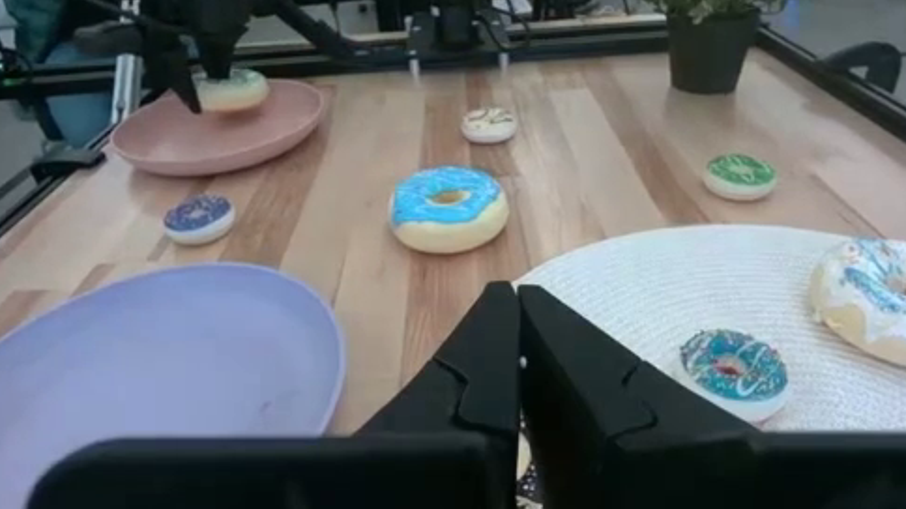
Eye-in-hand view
Sliding the purple plate @ <195, 350> straight sideways out of the frame, which way is the longer trip, right or left?
right

If this photo were mirrored side-to-side, on which side of centre would the purple plate @ <195, 350> be: left or right?
right

